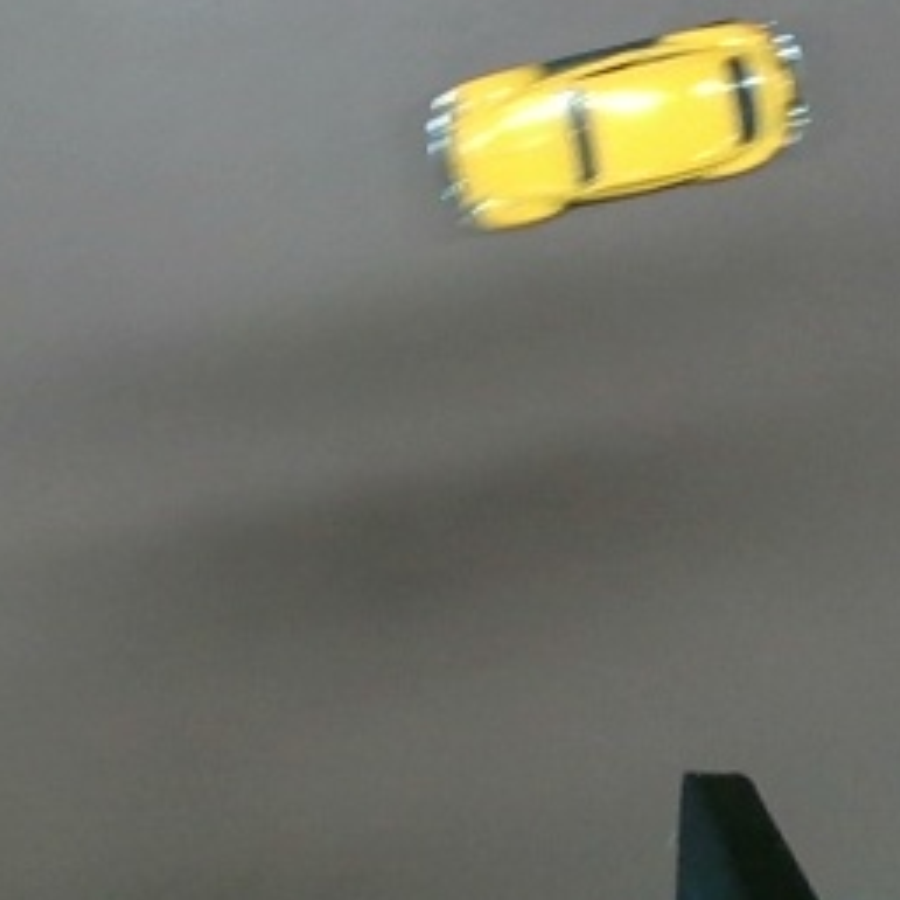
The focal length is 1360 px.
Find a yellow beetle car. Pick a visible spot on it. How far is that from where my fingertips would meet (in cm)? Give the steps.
Where the fingertips would meet: pixel (286, 801), depth ≈ 16.4 cm
Yellow beetle car: pixel (537, 141), depth ≈ 40.4 cm
Forward = object depth − fingertip depth = 40.4 − 16.4 = 24.0 cm
Right of the fingertips ≈ 5.9 cm
Down from the fingertips ≈ -10.6 cm
Total distance = √(forward² + right² + down²) = √(24.0² + 5.9² + (-10.6)²) = 26.9 cm
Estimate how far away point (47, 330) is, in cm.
43.4
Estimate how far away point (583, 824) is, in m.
0.459
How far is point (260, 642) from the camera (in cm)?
45.0
